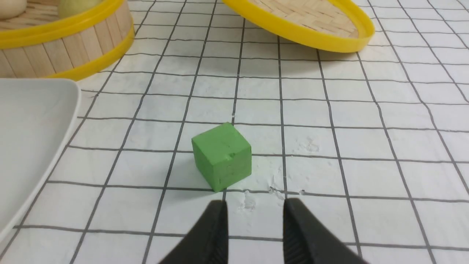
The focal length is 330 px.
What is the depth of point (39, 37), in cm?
32.2
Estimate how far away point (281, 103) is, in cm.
33.7
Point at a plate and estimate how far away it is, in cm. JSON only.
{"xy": [29, 128], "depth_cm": 30.3}
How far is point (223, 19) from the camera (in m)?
0.47
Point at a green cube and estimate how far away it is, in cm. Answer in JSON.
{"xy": [222, 157], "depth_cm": 23.9}
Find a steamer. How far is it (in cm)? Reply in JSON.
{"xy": [62, 48], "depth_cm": 34.1}
